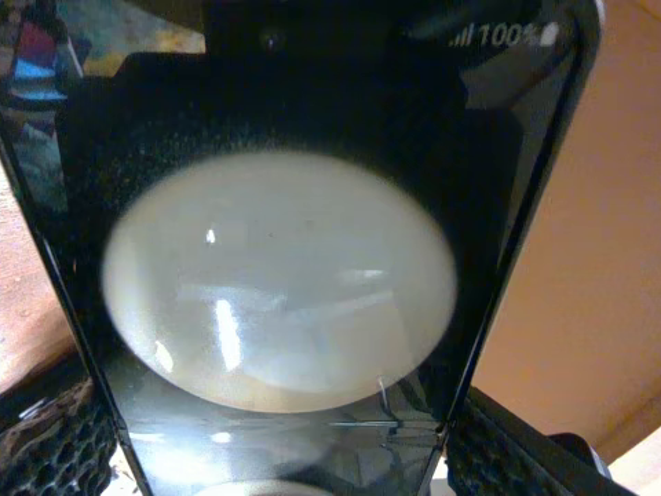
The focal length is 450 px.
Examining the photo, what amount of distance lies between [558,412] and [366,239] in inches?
41.20

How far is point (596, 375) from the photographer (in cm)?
92.0

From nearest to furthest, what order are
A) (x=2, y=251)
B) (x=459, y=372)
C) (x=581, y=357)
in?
(x=459, y=372) → (x=2, y=251) → (x=581, y=357)

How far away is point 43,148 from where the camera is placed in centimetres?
5.9

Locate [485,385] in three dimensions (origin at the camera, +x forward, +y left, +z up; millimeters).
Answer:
(956, -318, -284)

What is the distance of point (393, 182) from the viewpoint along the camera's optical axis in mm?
66

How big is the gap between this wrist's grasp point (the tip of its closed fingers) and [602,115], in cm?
89.9

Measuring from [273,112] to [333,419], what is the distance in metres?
0.06

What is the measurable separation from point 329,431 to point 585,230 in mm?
896

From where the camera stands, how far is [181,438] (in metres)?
0.09

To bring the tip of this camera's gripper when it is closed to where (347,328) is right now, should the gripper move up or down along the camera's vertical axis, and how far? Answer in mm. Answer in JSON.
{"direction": "up", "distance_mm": 20}

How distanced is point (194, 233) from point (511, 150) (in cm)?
4.7

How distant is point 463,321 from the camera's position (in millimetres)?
79

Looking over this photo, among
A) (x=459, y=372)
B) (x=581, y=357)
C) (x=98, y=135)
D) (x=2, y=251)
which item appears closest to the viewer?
(x=98, y=135)

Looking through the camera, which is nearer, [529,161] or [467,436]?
[529,161]

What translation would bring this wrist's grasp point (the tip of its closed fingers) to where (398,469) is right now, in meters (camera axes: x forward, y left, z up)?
(0.006, -0.025, -0.015)

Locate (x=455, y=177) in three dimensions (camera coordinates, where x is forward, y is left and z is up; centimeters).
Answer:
(6.6, -1.8, 1.0)

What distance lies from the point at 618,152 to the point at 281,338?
917 mm

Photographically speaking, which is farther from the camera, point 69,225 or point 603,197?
point 603,197

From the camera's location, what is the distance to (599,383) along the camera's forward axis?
0.92 metres

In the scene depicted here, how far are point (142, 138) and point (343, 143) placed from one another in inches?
1.10

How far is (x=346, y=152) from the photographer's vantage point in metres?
0.06

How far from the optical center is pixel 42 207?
63mm

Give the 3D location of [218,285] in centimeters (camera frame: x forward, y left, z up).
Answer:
(7.3, 1.9, -0.6)

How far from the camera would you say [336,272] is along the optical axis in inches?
2.89

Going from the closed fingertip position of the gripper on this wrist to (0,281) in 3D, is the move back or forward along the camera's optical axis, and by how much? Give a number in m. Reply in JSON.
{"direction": "forward", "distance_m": 0.119}

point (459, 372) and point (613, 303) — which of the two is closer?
point (459, 372)
